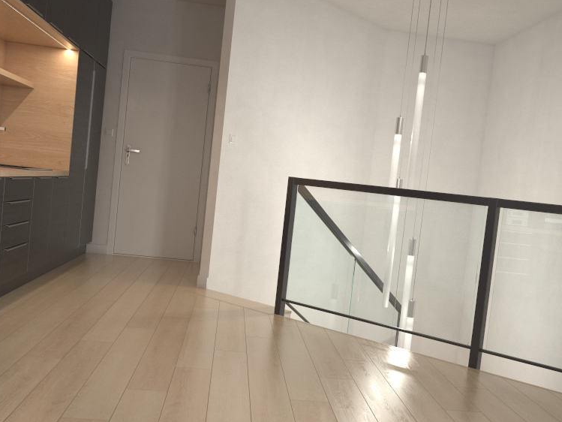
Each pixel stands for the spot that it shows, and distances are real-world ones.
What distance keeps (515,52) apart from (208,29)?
10.4ft

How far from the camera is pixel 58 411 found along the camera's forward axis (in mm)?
2593

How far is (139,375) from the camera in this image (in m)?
3.12

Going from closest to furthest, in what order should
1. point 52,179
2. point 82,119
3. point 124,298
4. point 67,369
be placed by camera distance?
point 67,369, point 124,298, point 52,179, point 82,119

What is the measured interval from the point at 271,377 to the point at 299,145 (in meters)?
3.34

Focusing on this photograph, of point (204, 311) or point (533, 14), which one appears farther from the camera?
point (533, 14)

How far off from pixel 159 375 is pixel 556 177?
153 inches

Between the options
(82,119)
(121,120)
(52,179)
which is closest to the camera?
(52,179)

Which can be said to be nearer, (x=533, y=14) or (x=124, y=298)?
(x=124, y=298)

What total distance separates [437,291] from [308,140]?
8.95ft

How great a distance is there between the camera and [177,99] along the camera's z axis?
23.2 ft

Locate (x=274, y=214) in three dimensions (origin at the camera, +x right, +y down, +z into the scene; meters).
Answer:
(-0.05, 0.03, 6.13)

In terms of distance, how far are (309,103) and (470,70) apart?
2101 mm

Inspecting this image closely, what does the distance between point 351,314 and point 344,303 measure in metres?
0.09

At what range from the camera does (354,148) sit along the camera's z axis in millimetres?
6970

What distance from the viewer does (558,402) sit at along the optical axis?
10.9 ft

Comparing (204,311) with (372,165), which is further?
(372,165)

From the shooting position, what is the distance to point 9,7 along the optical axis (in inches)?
171

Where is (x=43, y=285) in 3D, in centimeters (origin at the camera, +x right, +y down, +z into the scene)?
(-177, 56, 505)

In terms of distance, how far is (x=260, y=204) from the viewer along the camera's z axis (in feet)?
19.6

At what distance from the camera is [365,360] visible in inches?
149

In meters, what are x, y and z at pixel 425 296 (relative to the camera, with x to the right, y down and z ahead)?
(0.90, 0.53, 4.07)

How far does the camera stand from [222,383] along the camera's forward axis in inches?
123
